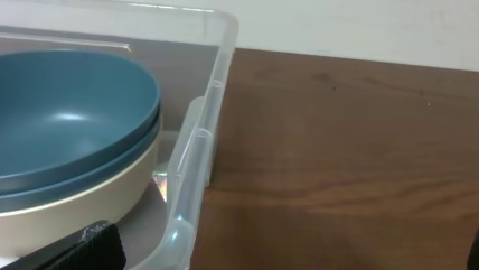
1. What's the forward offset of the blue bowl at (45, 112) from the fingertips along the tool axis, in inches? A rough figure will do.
9in
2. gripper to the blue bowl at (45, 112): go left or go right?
Left
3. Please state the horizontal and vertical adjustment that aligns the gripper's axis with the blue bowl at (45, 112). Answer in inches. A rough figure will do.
8in left, 2in down
